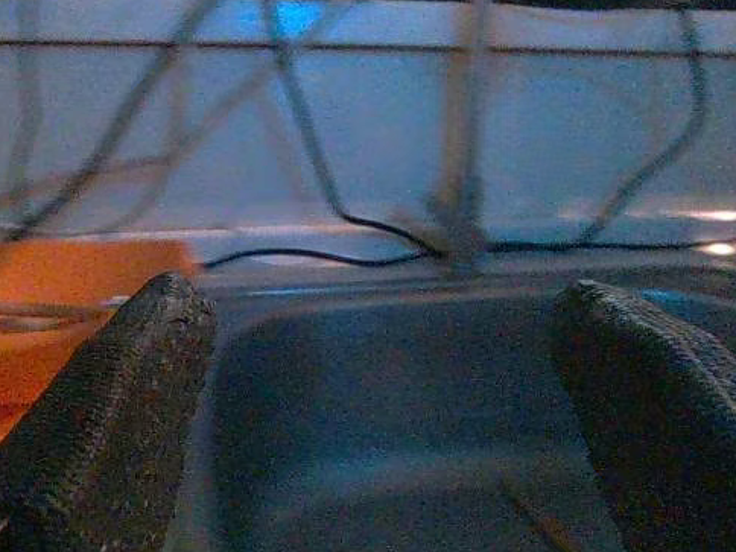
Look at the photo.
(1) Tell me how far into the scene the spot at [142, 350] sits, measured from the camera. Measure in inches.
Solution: Approximately 2.9 in
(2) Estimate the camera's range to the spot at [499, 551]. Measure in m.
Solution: Approximately 0.495 m
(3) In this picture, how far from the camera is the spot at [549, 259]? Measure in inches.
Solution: Approximately 24.0 in
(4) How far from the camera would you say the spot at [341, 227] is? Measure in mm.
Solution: Approximately 571 mm
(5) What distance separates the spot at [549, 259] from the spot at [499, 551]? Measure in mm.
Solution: Approximately 269 mm
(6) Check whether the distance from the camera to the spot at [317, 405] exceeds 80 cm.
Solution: No
